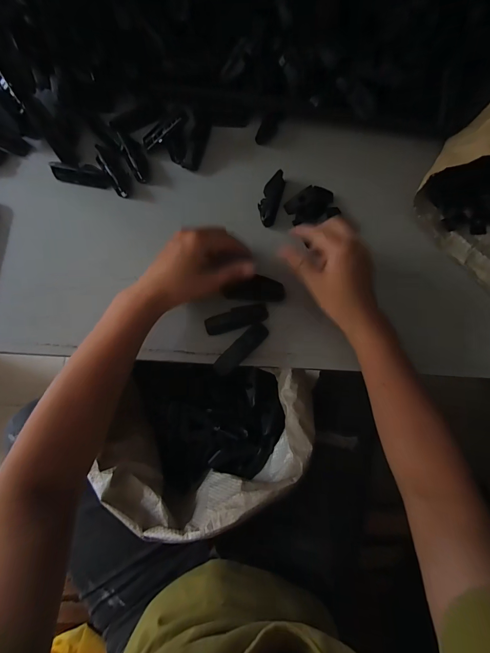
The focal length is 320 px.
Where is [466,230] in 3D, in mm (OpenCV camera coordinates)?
(286, -123, 416)

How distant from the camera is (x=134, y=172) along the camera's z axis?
16.34 inches

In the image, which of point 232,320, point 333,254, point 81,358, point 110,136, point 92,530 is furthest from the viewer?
point 92,530

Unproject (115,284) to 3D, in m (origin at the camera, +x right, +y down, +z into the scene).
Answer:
(-0.156, -0.050, 0.387)

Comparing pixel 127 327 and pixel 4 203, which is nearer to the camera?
pixel 127 327

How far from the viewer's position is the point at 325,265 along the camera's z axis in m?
0.330

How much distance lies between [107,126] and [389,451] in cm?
51.6

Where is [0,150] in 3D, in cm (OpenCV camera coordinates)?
(-31.3, -22.4, 41.1)

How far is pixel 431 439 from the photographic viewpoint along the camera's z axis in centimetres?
30.4

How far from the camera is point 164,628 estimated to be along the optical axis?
35.0 cm

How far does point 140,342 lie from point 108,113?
0.311 meters

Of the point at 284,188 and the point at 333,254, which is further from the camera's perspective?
the point at 284,188

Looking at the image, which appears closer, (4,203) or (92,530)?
(4,203)

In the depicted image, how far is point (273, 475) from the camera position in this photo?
1.585ft

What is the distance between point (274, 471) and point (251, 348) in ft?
0.738

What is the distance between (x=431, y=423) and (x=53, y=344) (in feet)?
1.347

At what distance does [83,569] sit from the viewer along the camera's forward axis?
1.496 feet

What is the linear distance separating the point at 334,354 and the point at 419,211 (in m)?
0.207

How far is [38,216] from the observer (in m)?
0.402

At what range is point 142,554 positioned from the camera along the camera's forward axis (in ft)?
1.522

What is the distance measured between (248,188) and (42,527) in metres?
0.406

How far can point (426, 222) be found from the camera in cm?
40.5

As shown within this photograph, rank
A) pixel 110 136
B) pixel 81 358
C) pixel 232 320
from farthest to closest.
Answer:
pixel 110 136 > pixel 232 320 > pixel 81 358
